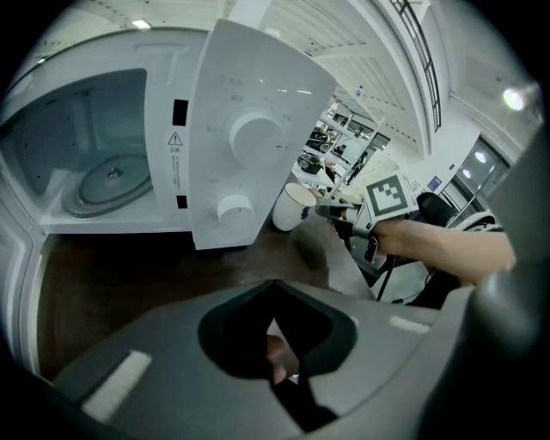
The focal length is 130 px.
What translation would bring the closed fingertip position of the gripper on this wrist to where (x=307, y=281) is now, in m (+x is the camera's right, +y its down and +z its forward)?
(0.057, 0.063, 0.117)

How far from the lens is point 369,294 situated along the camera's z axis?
0.265 metres

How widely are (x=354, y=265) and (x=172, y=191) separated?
0.415m

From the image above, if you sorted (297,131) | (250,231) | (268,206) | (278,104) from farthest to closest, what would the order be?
(250,231) → (268,206) → (297,131) → (278,104)

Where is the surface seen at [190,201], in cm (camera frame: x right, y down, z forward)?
(-8.0, -1.8, 11.3)

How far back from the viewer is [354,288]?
259 mm

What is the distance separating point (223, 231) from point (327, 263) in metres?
0.239

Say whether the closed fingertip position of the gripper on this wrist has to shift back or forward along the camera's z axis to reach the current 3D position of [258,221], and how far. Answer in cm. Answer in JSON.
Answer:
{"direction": "forward", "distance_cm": 6.4}

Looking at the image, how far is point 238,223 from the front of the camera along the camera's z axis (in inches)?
5.32

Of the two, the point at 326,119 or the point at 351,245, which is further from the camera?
the point at 326,119

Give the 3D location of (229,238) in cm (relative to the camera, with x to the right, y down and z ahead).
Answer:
(-6.2, 2.7, 18.2)

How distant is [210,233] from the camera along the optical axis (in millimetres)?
158

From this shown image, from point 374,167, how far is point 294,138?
5002 millimetres

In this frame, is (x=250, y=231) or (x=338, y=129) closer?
(x=250, y=231)

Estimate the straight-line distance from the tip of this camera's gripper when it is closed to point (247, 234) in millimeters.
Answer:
97

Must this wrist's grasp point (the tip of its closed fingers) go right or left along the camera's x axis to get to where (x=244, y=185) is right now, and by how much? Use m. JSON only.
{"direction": "left", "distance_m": 0.035}

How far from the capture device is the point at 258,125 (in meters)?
0.069

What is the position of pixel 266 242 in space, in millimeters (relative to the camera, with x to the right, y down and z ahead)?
(-11, 44, 249)

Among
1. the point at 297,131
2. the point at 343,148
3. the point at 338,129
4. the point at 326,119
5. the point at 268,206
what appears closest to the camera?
the point at 297,131

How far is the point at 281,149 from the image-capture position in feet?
0.282

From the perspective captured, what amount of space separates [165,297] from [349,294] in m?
0.338

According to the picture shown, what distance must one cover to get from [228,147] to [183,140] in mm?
49

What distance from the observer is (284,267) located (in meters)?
0.229

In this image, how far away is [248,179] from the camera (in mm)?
118

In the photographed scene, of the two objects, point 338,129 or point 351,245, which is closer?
point 351,245

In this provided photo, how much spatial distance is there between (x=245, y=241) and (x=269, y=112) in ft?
0.568

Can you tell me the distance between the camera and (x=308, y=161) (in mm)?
1719
